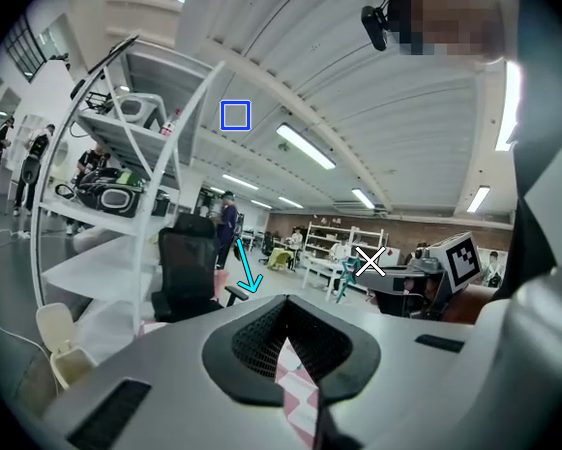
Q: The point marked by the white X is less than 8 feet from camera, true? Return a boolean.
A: false
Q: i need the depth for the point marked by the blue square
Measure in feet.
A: 6.8
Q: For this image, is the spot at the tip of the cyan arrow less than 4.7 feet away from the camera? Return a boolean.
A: false
